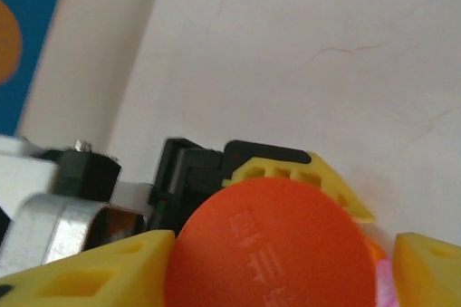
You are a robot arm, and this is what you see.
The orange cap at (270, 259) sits 7.8 cm from the camera.
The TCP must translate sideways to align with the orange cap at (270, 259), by 0.4 cm to the left.
